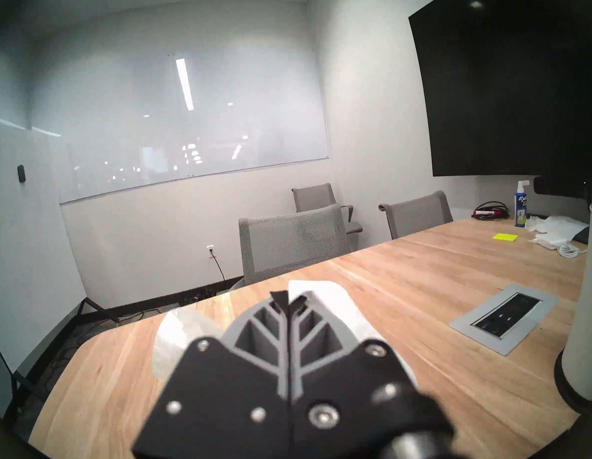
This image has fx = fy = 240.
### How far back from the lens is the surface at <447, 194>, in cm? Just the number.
141

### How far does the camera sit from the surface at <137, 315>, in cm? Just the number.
211

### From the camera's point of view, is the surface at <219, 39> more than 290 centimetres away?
no

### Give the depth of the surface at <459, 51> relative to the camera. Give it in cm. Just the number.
97

